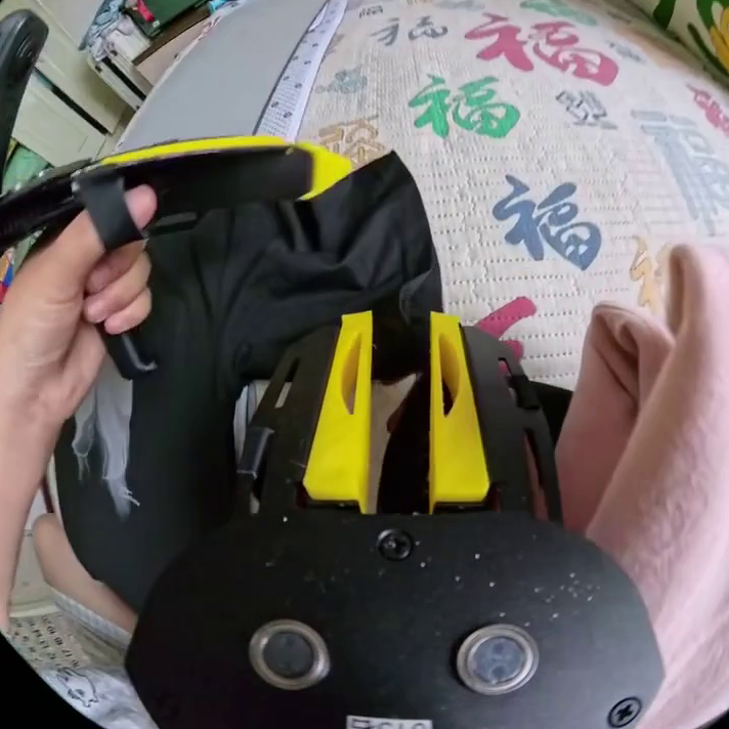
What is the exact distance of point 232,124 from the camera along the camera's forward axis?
0.873 feet

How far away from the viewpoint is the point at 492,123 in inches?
7.19

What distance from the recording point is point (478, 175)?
18.5 cm

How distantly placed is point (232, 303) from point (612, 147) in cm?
37.5

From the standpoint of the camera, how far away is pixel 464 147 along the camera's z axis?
19.0 centimetres

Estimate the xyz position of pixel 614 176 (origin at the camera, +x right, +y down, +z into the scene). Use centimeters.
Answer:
(21.4, -15.4, 14.9)

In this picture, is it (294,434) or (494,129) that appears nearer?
(294,434)

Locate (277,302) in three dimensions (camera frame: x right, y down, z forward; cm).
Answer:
(-6.7, -4.6, 21.2)

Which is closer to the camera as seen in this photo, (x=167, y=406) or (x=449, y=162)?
(x=449, y=162)

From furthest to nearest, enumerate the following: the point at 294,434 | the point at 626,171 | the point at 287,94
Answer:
the point at 287,94 > the point at 626,171 > the point at 294,434

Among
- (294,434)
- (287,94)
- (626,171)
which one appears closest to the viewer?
(294,434)

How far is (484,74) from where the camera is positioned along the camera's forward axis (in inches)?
7.37

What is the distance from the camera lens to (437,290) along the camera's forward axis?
0.598 ft

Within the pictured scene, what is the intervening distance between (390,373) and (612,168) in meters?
0.264

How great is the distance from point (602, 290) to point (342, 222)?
20.5 cm

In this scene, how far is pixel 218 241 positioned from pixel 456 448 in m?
0.266

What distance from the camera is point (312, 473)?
6.8 centimetres

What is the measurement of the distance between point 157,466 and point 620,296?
0.432m

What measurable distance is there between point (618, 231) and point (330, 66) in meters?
0.403

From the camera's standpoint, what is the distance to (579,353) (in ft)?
0.522

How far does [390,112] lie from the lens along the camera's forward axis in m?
0.214

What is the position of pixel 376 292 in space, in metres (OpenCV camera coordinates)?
(0.008, -0.050, 0.194)

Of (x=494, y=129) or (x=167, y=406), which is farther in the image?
(x=167, y=406)
